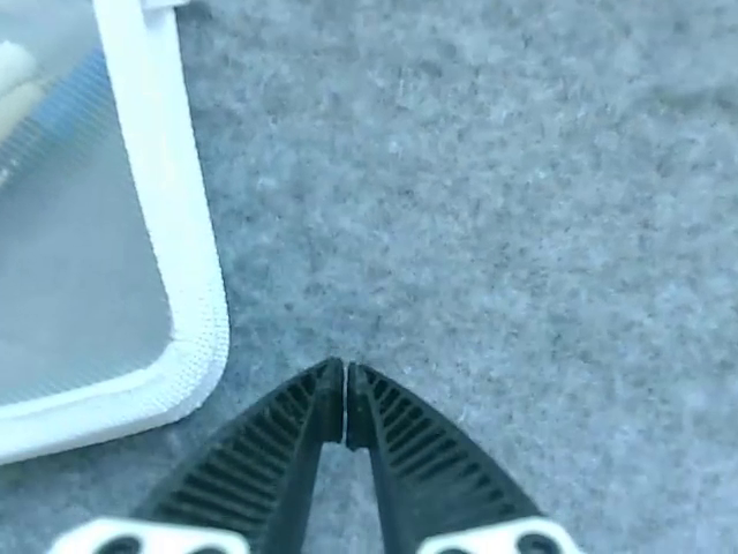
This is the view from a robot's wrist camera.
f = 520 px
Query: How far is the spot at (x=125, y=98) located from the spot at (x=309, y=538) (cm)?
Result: 11.4 centimetres
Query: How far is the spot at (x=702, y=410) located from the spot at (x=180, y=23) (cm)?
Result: 17.9 centimetres
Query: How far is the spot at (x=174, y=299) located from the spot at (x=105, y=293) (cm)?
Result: 3.2 centimetres
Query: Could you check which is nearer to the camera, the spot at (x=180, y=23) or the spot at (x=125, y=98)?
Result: the spot at (x=125, y=98)
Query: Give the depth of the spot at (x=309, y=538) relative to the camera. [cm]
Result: 13.0 centimetres
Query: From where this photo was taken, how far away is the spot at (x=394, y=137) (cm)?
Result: 14.6 centimetres
